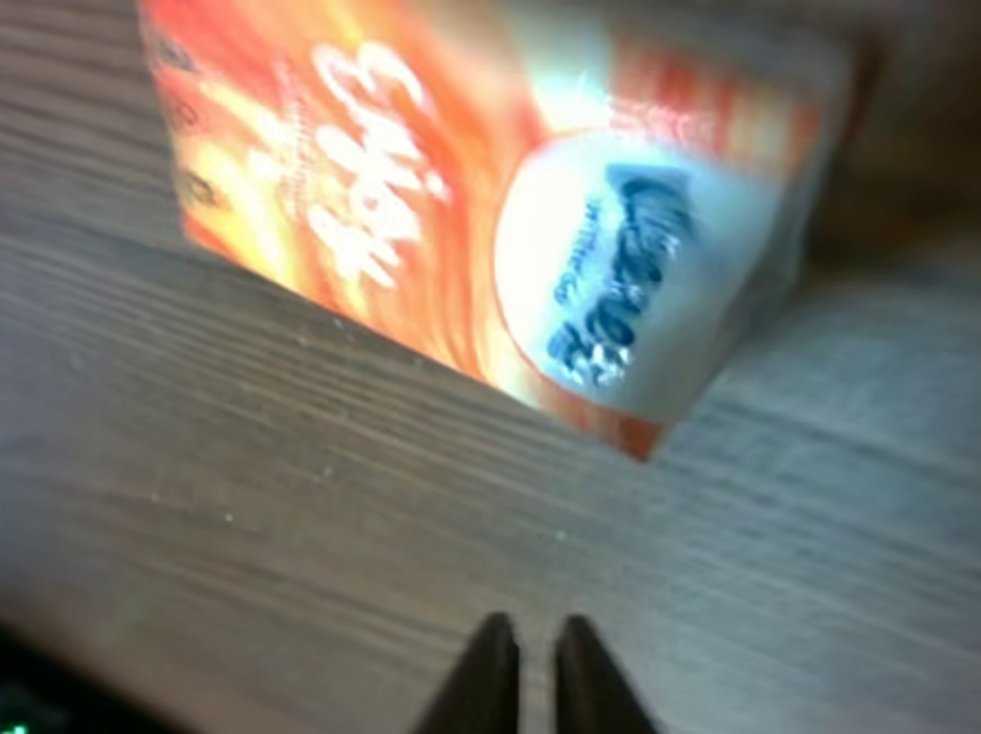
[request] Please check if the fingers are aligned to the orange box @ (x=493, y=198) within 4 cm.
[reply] no
